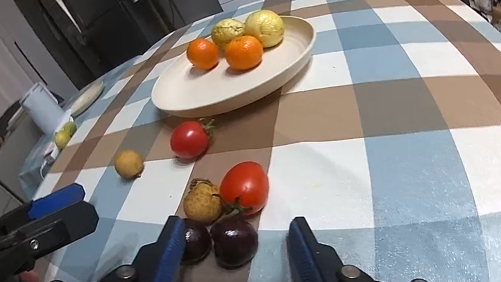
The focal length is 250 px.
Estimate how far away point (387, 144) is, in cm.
14.1
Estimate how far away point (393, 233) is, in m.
0.107
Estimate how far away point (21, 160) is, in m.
0.925
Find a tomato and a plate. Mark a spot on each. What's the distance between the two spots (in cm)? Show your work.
Tomato: pixel (245, 184), depth ≈ 13.8 cm
Plate: pixel (183, 91), depth ≈ 29.6 cm
Difference across the image ≈ 12.0 cm
Depth difference = 29.6 − 13.8 = 15.8 cm
Total distance = √(difference across the image² + depth difference²) = √(12.0² + 15.8²) = 19.8 cm
